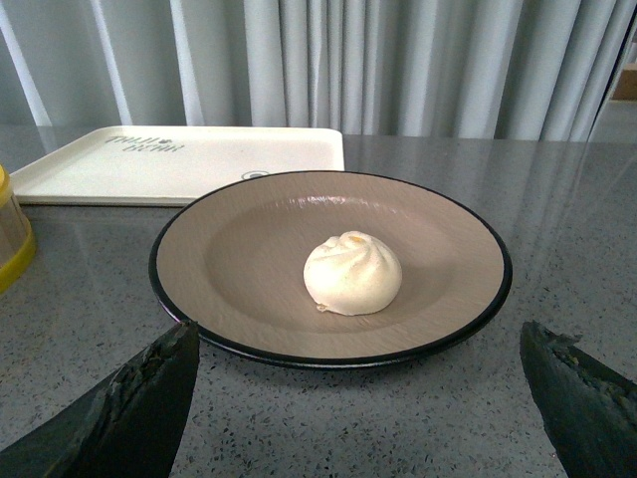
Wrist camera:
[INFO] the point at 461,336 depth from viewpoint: 18.5 centimetres
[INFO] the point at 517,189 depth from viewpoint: 46.3 centimetres
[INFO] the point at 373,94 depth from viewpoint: 61.9 centimetres
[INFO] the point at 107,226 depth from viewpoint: 37.4 centimetres
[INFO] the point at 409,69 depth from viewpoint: 61.3 centimetres
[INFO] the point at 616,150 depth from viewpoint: 58.4 centimetres
